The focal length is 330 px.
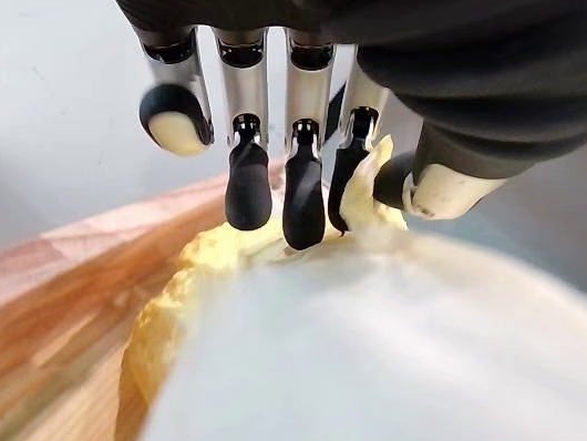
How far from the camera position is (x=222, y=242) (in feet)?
0.447

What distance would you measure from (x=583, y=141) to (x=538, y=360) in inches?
2.12

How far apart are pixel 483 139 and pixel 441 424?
76mm

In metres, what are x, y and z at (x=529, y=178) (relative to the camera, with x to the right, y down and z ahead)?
(0.267, -0.047, 0.382)

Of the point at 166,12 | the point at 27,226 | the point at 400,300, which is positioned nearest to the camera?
the point at 166,12

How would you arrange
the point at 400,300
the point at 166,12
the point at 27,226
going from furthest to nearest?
the point at 27,226 → the point at 400,300 → the point at 166,12

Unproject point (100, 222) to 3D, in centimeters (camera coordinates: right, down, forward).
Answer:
(-7.4, 0.1, 12.5)

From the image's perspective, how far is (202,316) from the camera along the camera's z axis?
117mm

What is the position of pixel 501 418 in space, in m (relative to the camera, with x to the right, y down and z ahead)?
(0.066, 0.063, 0.109)

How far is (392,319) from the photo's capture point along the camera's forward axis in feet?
0.344

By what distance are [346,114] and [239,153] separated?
5.3 cm

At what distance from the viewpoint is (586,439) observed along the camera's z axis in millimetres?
71

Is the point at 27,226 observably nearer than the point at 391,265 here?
No

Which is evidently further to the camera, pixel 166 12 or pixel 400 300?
pixel 400 300

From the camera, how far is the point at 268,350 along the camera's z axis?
106 mm

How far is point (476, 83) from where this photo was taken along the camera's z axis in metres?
0.045

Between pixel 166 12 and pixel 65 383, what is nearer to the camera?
pixel 166 12

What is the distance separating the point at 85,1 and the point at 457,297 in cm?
58.4

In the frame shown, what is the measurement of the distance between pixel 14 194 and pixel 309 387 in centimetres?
53.6

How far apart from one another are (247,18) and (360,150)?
8.5 cm

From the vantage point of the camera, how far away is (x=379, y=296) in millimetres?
112

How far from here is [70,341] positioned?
0.122m

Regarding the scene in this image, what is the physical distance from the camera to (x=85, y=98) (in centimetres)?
44.7
